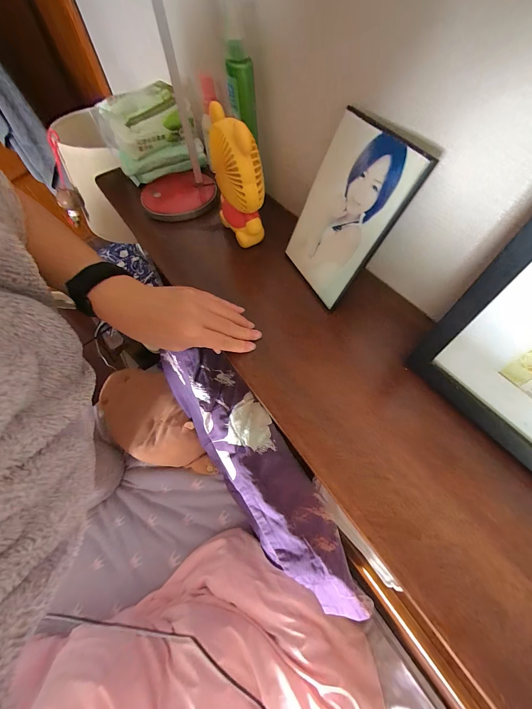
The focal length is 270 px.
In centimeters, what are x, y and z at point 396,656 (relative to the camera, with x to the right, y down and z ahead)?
(27.9, 64.5, 58.6)

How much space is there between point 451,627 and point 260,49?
649mm

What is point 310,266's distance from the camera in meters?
0.372

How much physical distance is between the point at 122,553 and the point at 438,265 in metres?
0.934

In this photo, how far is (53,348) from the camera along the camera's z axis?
24.9 cm

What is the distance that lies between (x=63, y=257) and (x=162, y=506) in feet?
2.353

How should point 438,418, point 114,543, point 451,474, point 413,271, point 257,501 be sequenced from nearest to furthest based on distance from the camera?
1. point 451,474
2. point 438,418
3. point 413,271
4. point 257,501
5. point 114,543

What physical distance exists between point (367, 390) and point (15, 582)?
31.5cm

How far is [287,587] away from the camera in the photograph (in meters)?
0.543

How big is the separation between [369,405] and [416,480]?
81 mm

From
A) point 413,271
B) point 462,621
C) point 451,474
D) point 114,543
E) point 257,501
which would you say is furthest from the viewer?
point 114,543

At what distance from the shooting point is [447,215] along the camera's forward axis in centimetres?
27.4

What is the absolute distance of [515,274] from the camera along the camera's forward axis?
211 mm

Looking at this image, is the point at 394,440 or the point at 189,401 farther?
the point at 189,401

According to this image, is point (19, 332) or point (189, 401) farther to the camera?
point (189, 401)

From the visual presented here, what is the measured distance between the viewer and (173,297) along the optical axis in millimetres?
280

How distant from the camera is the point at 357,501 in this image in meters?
0.254

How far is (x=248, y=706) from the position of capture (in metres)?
0.433

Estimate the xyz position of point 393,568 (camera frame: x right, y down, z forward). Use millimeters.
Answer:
(107, 180, 231)

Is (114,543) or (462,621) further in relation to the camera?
(114,543)

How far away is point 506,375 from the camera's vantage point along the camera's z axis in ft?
0.813

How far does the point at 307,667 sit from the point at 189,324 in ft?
2.020

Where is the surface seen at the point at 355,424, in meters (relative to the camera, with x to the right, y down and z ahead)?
(0.095, 0.074, 0.291)
